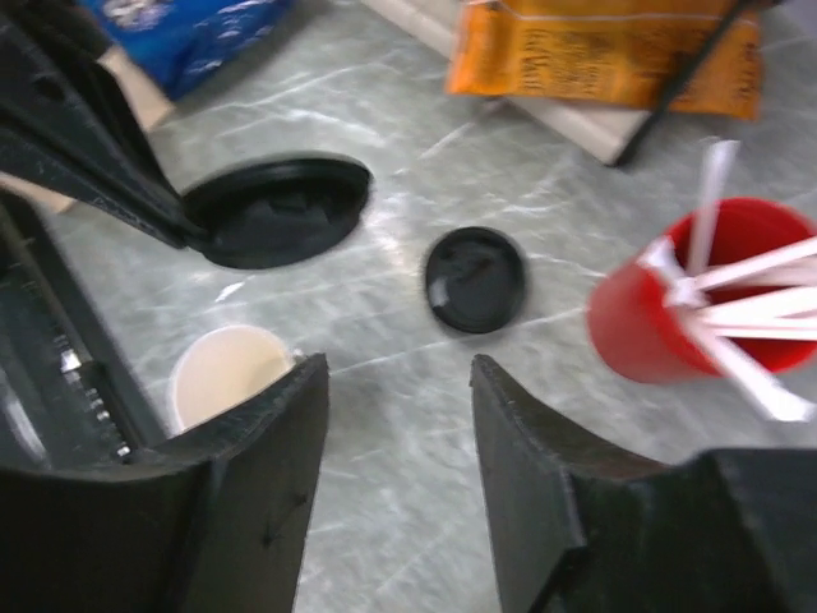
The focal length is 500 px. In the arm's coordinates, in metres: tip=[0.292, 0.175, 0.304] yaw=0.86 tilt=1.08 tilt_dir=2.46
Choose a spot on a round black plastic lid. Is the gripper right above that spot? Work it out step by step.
Round black plastic lid: pixel (475, 267)
Where the gripper would land: (433, 395)
Gap right in the image ≈ 0.038 m
Gap up in the image ≈ 0.109 m
Image right, in the arm's axes = (cos(yaw), sin(yaw)) = (cos(0.86), sin(0.86)) = (0.652, 0.758)
Image up, in the arm's axes = (-sin(yaw), cos(yaw)) = (-0.758, 0.652)
Move = gap right × image right + gap up × image up = 0.038 × (0.652, 0.758) + 0.109 × (-0.758, 0.652) = (-0.058, 0.100) m
New position = tip + move = (0.292, 0.175) + (-0.058, 0.100) = (0.234, 0.275) m
Length of the move = √((-0.058)² + 0.100²) = 0.116 m
Lined up (within 0.02 m)? 0.116 ≥ 0.02, so no
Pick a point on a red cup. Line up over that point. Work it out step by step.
Red cup: pixel (640, 341)
Where the gripper would land: (433, 395)
Gap right in the image ≈ 0.145 m
Gap up in the image ≈ 0.034 m
Image right, in the arm's axes = (cos(yaw), sin(yaw)) = (cos(0.86), sin(0.86)) = (0.652, 0.758)
Image up, in the arm's axes = (-sin(yaw), cos(yaw)) = (-0.758, 0.652)
Move = gap right × image right + gap up × image up = 0.145 × (0.652, 0.758) + 0.034 × (-0.758, 0.652) = (0.069, 0.132) m
New position = tip + move = (0.292, 0.175) + (0.069, 0.132) = (0.361, 0.307) m
Length of the move = √(0.069² + 0.132²) = 0.149 m
Lined up before moving (within 0.02 m)? 0.149 ≥ 0.02, so no
